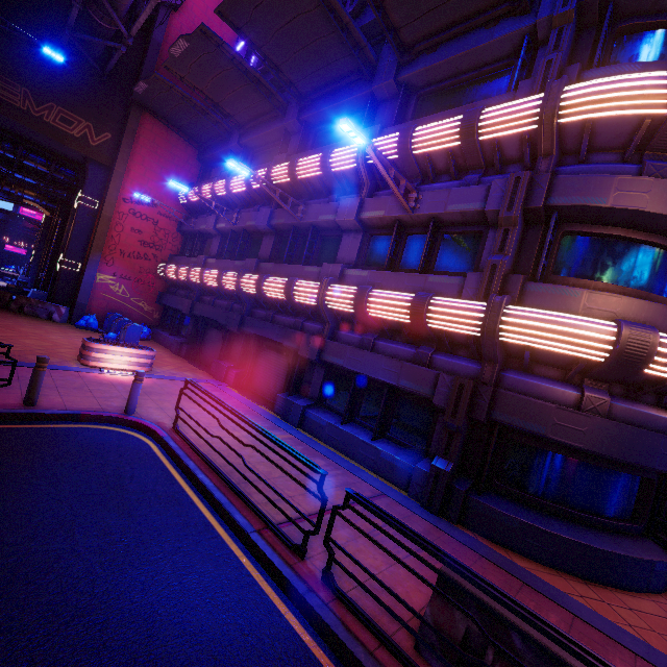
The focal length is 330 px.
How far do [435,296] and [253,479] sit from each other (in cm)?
572

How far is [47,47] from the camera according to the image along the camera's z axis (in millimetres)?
16000

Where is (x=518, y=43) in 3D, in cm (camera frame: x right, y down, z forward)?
(476, -747, 858)

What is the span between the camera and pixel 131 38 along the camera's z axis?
50.2ft

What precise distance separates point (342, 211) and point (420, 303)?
4.99m

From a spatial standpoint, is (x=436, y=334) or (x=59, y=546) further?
(x=436, y=334)

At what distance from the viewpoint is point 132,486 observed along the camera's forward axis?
561 centimetres

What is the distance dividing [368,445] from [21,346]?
12.0 meters

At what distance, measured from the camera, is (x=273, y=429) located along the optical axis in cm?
990

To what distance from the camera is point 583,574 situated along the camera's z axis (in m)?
6.21

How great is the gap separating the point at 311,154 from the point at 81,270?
15785mm

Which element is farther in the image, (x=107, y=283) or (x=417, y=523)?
(x=107, y=283)

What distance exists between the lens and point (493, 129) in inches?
307

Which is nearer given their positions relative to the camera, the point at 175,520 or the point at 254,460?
the point at 175,520

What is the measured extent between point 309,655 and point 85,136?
24.9 m

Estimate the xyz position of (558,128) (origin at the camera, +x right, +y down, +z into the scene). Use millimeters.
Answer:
(4751, -4332, 7055)

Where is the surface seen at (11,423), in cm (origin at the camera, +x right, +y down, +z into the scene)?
(-631, 177, 654)

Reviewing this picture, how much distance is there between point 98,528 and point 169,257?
19.5m

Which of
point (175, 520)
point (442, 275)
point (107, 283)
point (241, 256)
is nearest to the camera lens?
point (175, 520)

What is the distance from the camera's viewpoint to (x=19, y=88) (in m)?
16.5

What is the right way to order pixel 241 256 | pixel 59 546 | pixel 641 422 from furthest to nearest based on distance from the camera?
pixel 241 256 > pixel 641 422 > pixel 59 546

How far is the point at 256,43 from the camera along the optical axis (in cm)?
1210

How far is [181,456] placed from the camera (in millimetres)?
6680
